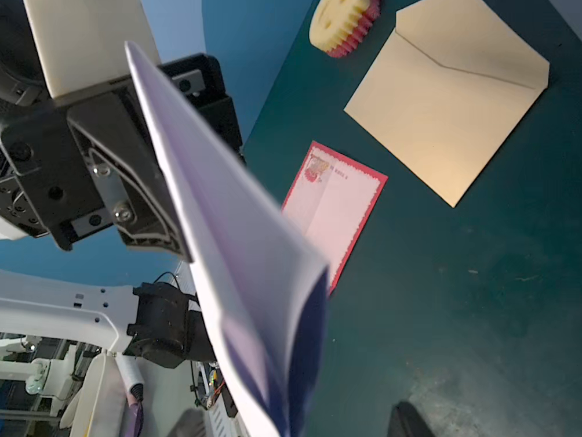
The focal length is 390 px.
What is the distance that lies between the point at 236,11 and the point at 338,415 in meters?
0.594

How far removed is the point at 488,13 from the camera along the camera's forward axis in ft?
1.148

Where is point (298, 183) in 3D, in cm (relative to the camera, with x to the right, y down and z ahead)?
(1.1, -4.7, 54.2)

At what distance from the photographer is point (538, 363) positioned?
254mm

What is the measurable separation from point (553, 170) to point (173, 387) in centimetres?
63.6

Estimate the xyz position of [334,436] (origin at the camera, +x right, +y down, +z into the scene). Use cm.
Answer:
(4.1, 19.0, 37.1)

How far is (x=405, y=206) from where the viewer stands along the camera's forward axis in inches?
14.90

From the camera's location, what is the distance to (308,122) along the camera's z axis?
575 mm

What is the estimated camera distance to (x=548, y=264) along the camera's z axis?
265 mm

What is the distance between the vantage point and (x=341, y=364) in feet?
1.276

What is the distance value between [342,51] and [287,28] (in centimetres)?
20.6

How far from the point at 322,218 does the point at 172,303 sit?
230mm

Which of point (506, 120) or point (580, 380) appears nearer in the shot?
point (580, 380)

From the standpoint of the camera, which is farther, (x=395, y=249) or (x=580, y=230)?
(x=395, y=249)

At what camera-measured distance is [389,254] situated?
0.377 m

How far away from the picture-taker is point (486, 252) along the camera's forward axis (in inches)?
11.90

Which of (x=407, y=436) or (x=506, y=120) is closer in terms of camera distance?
(x=407, y=436)
